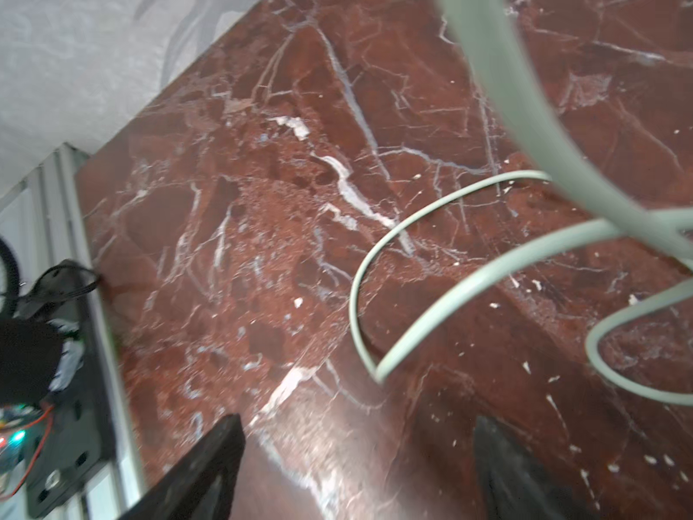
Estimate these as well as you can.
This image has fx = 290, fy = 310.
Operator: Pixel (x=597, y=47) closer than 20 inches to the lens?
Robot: Yes
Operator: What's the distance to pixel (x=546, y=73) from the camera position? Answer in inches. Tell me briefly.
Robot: Pixel (x=546, y=73) sits 8.1 inches from the camera.
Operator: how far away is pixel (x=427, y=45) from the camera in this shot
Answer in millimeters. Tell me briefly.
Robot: Along the camera's viewing axis, pixel (x=427, y=45) is 254 millimeters out.
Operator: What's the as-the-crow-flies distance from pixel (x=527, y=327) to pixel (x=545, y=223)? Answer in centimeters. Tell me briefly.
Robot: The distance separating pixel (x=527, y=327) and pixel (x=545, y=223) is roughly 6.0 centimeters.
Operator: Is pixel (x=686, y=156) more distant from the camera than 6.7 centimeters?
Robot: Yes
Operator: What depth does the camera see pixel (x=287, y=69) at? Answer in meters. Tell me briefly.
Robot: Pixel (x=287, y=69) appears at a camera distance of 0.309 meters.
